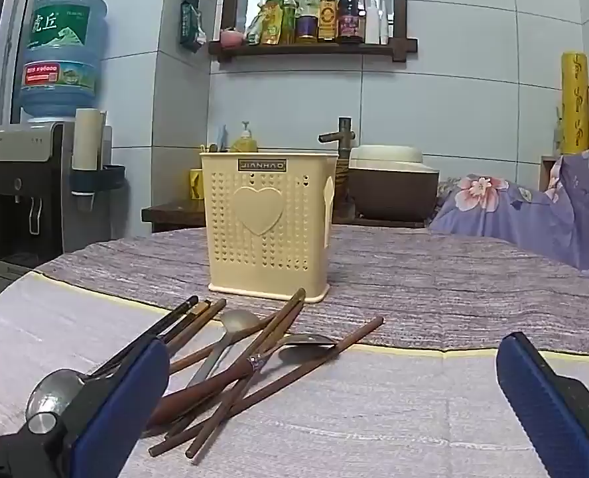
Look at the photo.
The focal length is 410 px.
Work out how much farther the spot at (x=123, y=112) lies from the camera than the spot at (x=404, y=160) does. Give it in cm.
21.7
Give the depth of the spot at (x=130, y=318) relative to the camera. Give it in cm.
36.9
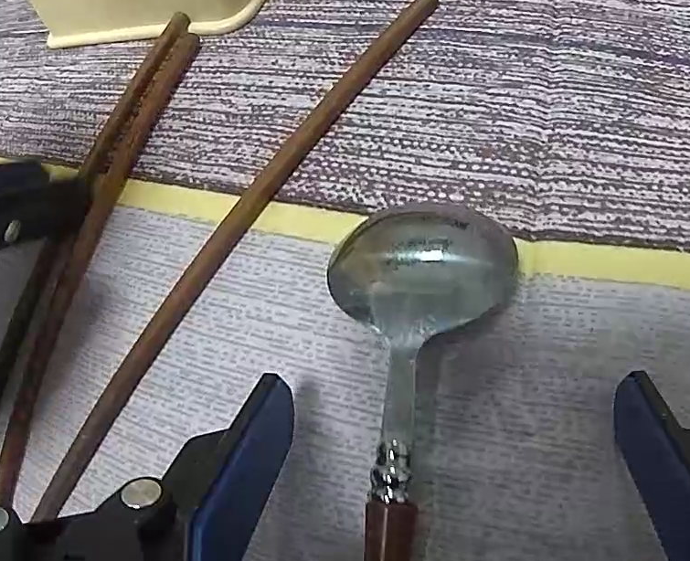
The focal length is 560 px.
Work out how much farther the spot at (x=390, y=41) lies from the camera than the spot at (x=643, y=164) does. Give it in cm.
4.3
Give the depth of the spot at (x=577, y=58) relative to the camera. Give it in cm.
17.1
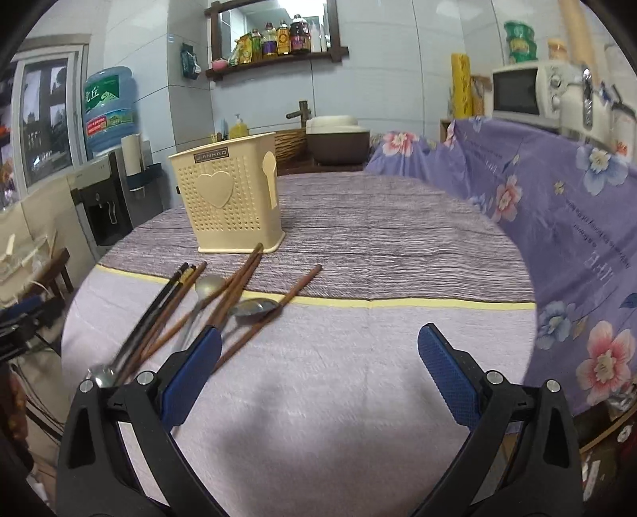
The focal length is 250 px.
Work out how much farther the spot at (x=400, y=107) lies from the camera than the spot at (x=329, y=225) does. Give it in cm.
69.1
Give the depth of the spot at (x=443, y=139) relative to the camera. Give it in cm.
111.0
